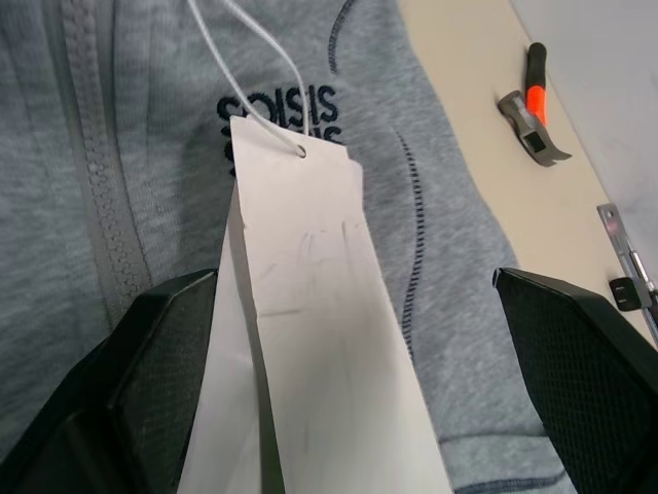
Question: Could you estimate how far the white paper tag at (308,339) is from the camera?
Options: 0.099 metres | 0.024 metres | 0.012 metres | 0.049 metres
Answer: 0.099 metres

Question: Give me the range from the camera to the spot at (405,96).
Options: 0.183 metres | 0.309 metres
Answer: 0.183 metres

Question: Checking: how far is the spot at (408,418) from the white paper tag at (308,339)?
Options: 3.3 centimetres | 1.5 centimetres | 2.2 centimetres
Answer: 3.3 centimetres

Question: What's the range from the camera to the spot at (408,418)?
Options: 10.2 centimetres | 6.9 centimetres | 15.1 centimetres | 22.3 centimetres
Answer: 10.2 centimetres

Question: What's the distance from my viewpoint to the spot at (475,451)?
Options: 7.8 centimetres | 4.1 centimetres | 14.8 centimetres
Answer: 14.8 centimetres

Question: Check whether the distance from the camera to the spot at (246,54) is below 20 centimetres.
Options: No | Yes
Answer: Yes

